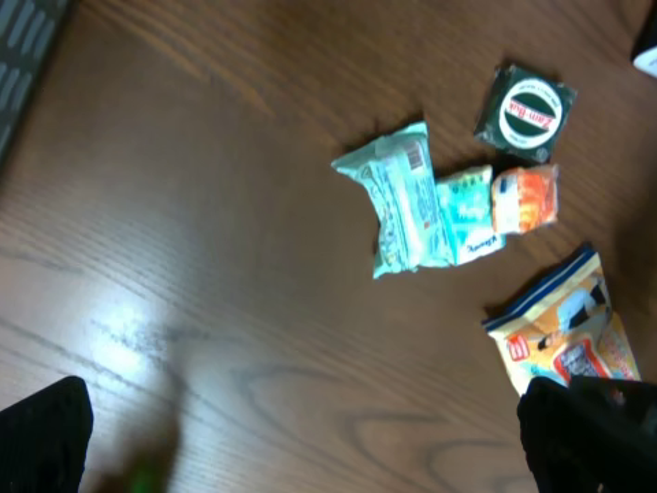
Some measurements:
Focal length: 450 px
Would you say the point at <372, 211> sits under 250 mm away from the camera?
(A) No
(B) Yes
A
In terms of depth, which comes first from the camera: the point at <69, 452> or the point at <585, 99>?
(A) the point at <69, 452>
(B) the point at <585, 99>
A
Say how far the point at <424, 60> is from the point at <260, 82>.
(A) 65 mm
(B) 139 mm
B
